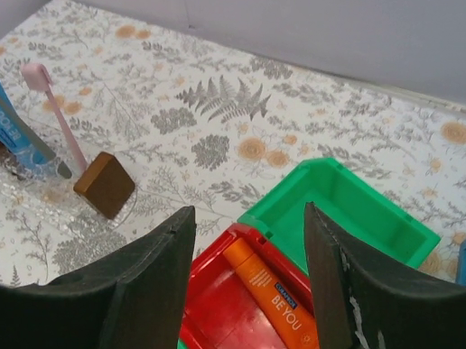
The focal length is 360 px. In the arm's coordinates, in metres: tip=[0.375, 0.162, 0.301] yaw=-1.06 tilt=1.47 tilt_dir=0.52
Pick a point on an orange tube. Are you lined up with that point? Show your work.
Orange tube: at (293, 322)
Going straight down, the gripper lands at: (273, 330)
Error right in the picture ≈ 0.020 m
Error up in the picture ≈ 0.006 m
Picture right, in the arm's axes = (cos(yaw), sin(yaw)) = (cos(-1.06), sin(-1.06)) = (0.489, -0.872)
Picture up, in the arm's axes = (-sin(yaw), cos(yaw)) = (0.872, 0.489)
Move = error right × picture right + error up × picture up = 0.020 × (0.489, -0.872) + 0.006 × (0.872, 0.489) = (0.015, -0.015) m
New position = tip + move = (0.375, 0.162) + (0.015, -0.015) = (0.390, 0.147) m
Length of the move = √(0.015² + (-0.015)²) = 0.021 m
Lined up (within 0.02 m)? 0.021 ≥ 0.02, so no
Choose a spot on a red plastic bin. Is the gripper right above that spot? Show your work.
Red plastic bin: at (228, 334)
Going straight down, the gripper lands at: (273, 330)
Error right in the picture ≈ -0.049 m
Error up in the picture ≈ -0.001 m
Picture right, in the arm's axes = (cos(yaw), sin(yaw)) = (cos(-1.06), sin(-1.06)) = (0.489, -0.872)
Picture up, in the arm's axes = (-sin(yaw), cos(yaw)) = (0.872, 0.489)
Move = error right × picture right + error up × picture up = -0.049 × (0.489, -0.872) + (-0.001) × (0.872, 0.489) = (-0.025, 0.042) m
New position = tip + move = (0.375, 0.162) + (-0.025, 0.042) = (0.350, 0.204) m
Length of the move = √((-0.025)² + 0.042²) = 0.049 m
Lined up (within 0.02 m)? 0.049 ≥ 0.02, so no
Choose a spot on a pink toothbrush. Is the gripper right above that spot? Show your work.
Pink toothbrush: at (36, 75)
Going straight down, the gripper lands at: (273, 330)
Error right in the picture ≈ -0.227 m
Error up in the picture ≈ 0.209 m
Picture right, in the arm's axes = (cos(yaw), sin(yaw)) = (cos(-1.06), sin(-1.06)) = (0.489, -0.872)
Picture up, in the arm's axes = (-sin(yaw), cos(yaw)) = (0.872, 0.489)
Move = error right × picture right + error up × picture up = -0.227 × (0.489, -0.872) + 0.209 × (0.872, 0.489) = (0.071, 0.300) m
New position = tip + move = (0.375, 0.162) + (0.071, 0.300) = (0.446, 0.462) m
Length of the move = √(0.071² + 0.300²) = 0.308 m
Lined up (within 0.02 m)? 0.308 ≥ 0.02, so no
